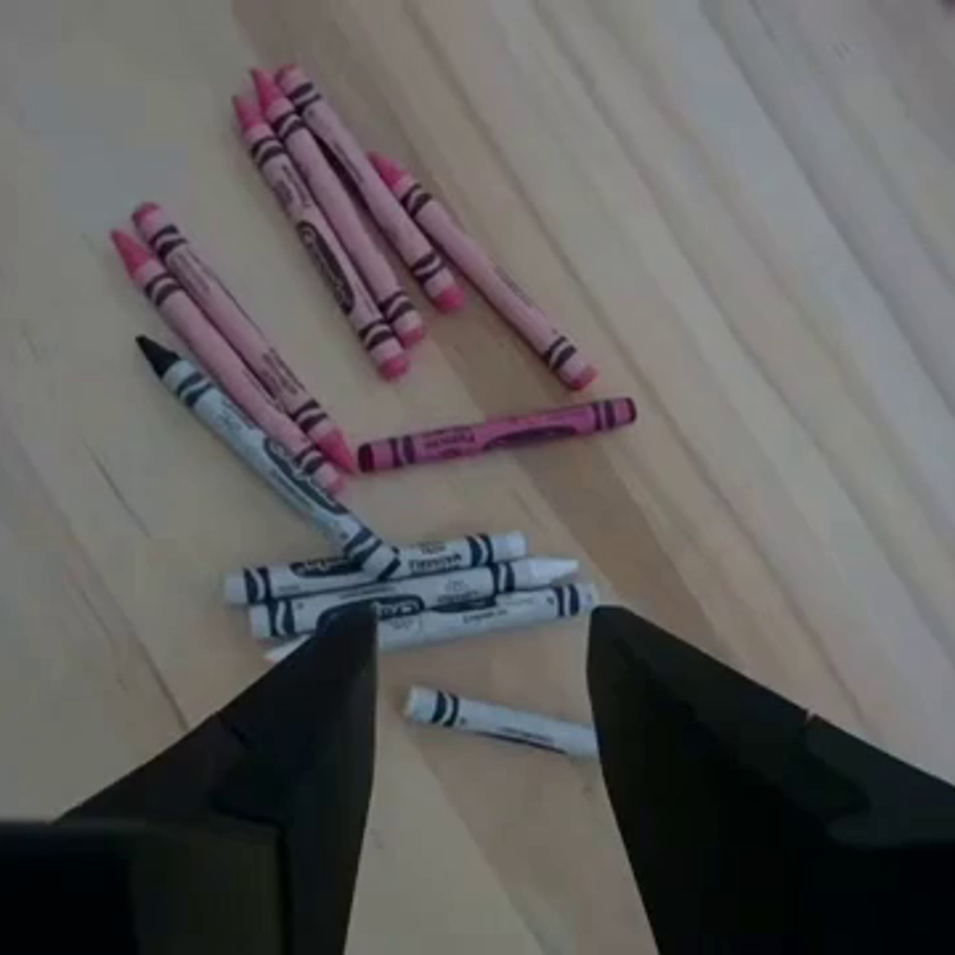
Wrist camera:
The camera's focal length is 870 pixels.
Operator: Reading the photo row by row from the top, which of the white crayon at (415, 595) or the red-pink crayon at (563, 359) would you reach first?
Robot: the red-pink crayon
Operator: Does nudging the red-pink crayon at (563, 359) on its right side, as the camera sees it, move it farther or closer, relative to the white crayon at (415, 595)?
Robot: closer
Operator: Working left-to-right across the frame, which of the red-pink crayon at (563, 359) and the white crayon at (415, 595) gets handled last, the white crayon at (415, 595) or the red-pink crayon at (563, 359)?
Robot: the red-pink crayon
